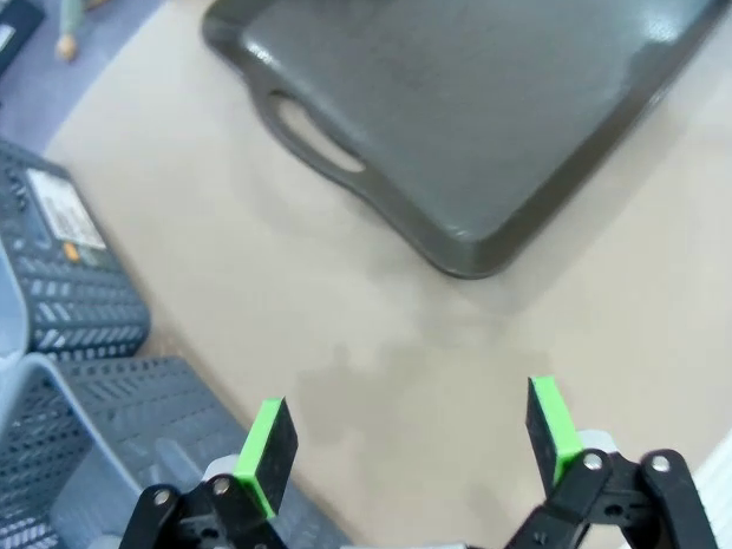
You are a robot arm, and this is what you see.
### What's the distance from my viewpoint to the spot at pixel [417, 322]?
Depth: 262 mm.

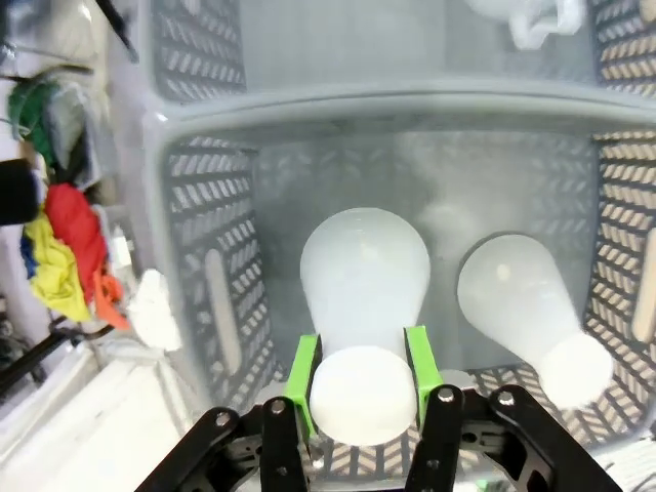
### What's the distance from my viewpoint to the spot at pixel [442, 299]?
Depth: 290 mm.

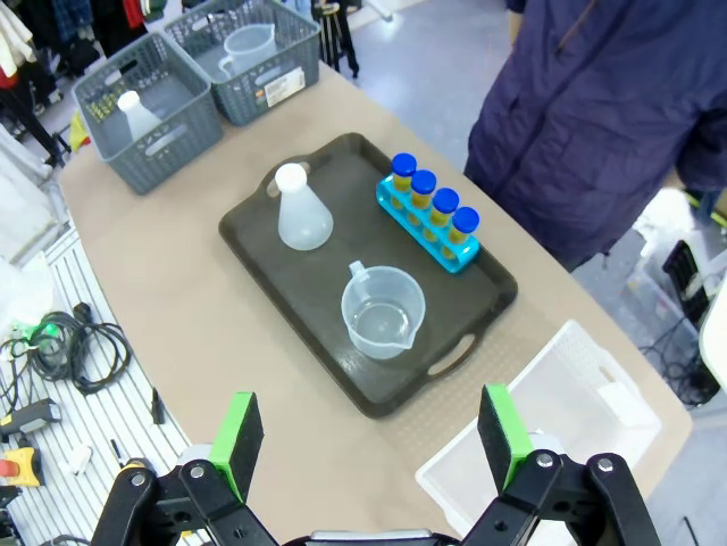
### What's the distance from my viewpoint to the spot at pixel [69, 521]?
Depth: 572 mm.

